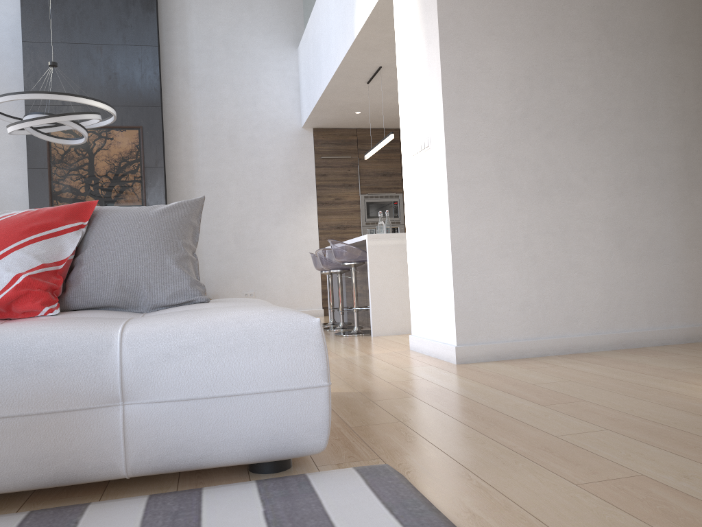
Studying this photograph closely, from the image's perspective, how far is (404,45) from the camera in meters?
3.90

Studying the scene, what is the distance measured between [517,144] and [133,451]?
2712mm

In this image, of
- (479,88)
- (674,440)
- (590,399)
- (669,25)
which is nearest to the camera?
(674,440)

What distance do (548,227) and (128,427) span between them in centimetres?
268

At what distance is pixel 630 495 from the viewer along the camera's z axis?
4.33ft

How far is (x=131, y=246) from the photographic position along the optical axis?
2110 millimetres

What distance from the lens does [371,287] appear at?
5036 mm

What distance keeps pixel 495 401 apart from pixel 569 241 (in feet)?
4.97

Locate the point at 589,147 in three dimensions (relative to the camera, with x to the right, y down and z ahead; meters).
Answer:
(1.39, -0.67, 3.54)

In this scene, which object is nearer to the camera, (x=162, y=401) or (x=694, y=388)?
(x=162, y=401)

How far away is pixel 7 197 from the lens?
720 cm

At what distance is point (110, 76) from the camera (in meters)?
7.20

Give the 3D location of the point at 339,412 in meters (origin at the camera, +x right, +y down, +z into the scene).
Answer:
(-0.04, 0.56, 2.28)

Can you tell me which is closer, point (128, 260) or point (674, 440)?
point (674, 440)

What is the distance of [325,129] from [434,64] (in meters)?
4.79

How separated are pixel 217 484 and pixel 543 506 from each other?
0.79 meters

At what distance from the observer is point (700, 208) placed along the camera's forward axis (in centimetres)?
371

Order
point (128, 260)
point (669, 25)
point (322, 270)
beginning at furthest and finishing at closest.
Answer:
point (322, 270), point (669, 25), point (128, 260)

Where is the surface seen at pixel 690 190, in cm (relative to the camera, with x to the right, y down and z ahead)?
(206, -44, 369)

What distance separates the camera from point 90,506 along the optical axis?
1.40 metres

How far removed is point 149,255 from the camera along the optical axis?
2.11 metres

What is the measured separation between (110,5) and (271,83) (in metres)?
2.08

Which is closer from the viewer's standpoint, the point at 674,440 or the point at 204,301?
the point at 674,440
